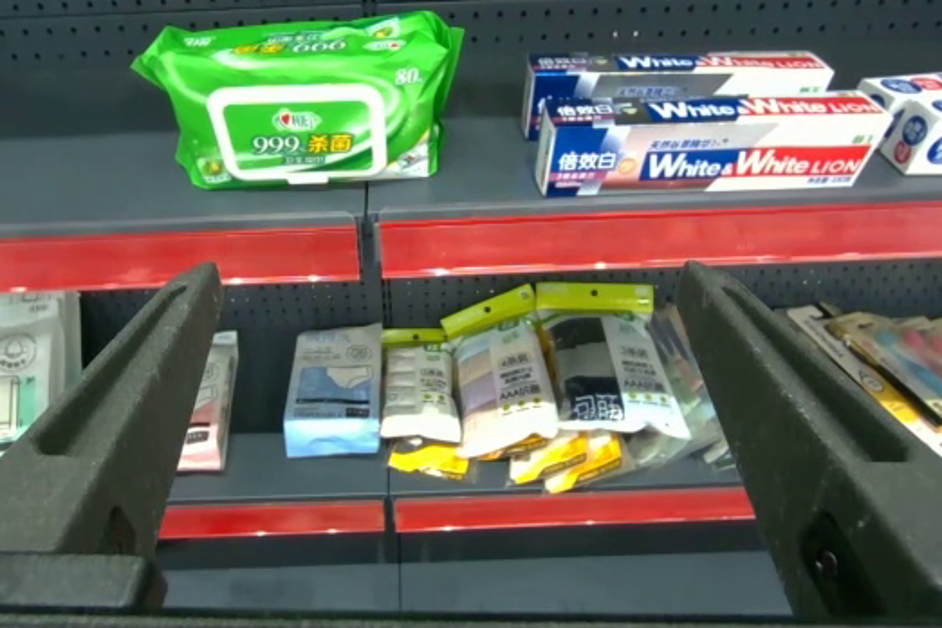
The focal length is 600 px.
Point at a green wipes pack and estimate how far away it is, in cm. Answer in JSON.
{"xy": [307, 98], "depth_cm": 38.7}
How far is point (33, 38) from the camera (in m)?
0.622
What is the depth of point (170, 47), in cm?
39.6
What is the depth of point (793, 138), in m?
0.407
